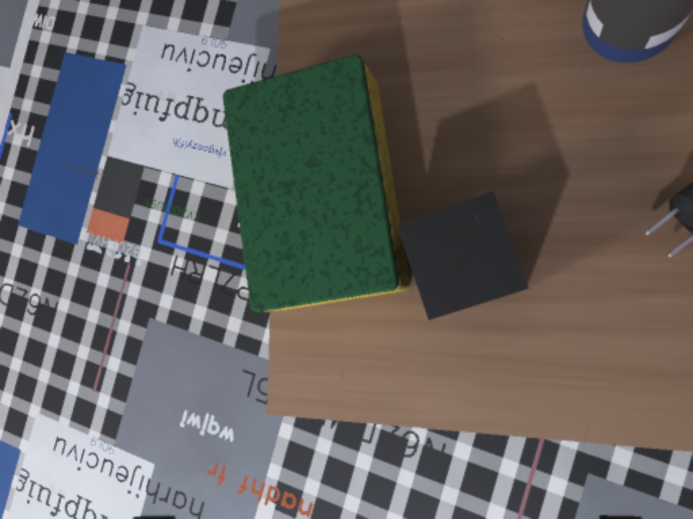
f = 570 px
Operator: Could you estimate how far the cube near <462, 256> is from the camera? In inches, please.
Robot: Roughly 9.4 inches.
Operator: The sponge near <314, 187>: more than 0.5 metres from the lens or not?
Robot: No.
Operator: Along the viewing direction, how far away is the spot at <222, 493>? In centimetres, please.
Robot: Roughly 30.8 centimetres.
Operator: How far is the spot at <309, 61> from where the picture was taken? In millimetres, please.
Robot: Roughly 309 millimetres.
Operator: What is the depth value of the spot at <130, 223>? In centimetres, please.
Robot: Roughly 33.4 centimetres.
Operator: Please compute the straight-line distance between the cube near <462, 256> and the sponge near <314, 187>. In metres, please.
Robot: Roughly 0.076 metres.
